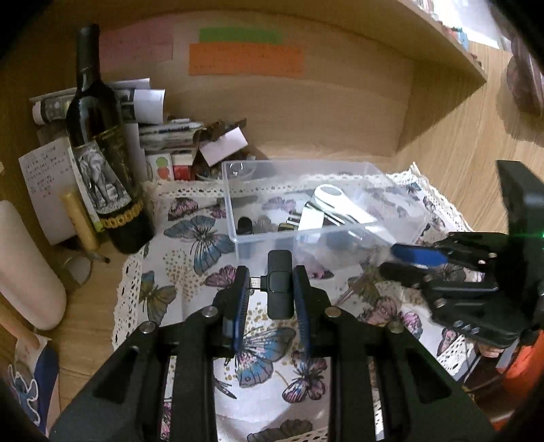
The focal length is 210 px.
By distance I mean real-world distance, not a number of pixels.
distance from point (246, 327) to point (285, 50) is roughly 426 mm
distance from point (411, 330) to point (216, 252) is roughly 253 mm
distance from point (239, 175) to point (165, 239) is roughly 145 mm
